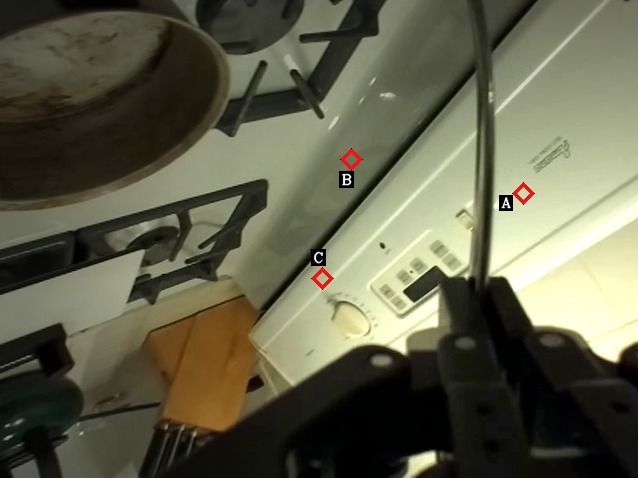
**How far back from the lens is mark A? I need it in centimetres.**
48.3 cm.

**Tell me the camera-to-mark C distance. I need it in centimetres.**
75.6 cm.

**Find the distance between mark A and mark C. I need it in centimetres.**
33.0 cm.

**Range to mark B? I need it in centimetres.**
67.9 cm.

